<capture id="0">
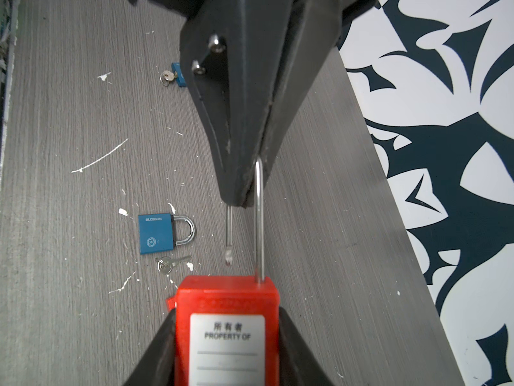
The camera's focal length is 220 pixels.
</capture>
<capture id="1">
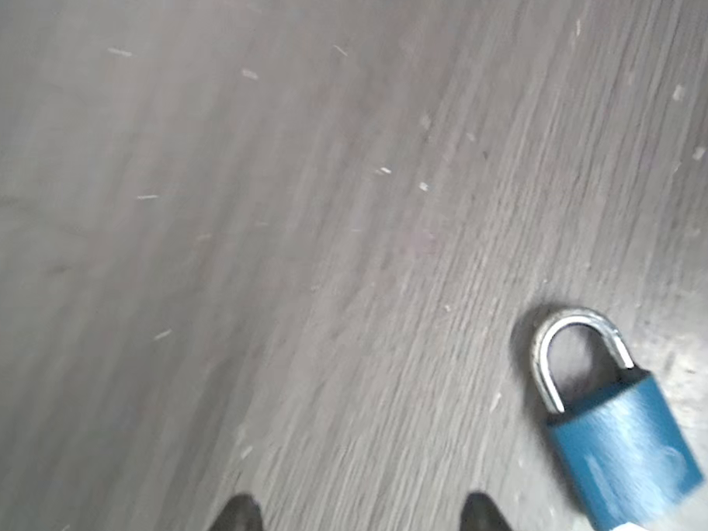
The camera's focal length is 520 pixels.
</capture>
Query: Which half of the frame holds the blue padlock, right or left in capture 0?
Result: left
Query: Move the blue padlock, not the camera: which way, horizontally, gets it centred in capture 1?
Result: left
